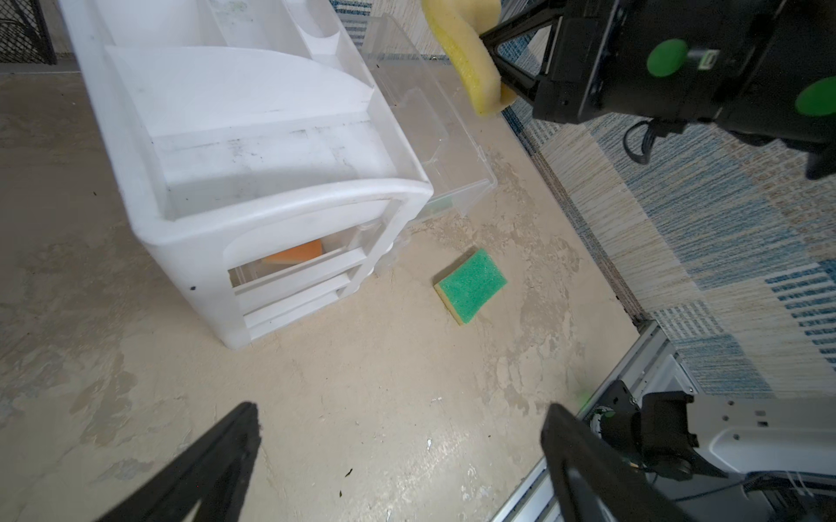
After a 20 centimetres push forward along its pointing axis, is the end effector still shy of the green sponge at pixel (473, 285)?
Yes.
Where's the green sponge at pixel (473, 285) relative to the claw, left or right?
right
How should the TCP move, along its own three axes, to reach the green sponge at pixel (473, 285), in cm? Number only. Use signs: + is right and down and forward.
(+10.9, +16.3, +32.9)
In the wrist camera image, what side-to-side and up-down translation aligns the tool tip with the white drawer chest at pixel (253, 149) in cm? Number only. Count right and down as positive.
(-10.0, -5.8)
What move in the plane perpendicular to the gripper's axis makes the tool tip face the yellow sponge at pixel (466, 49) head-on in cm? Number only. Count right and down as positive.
(+4.5, -11.6)
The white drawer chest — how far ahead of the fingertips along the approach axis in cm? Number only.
14.0
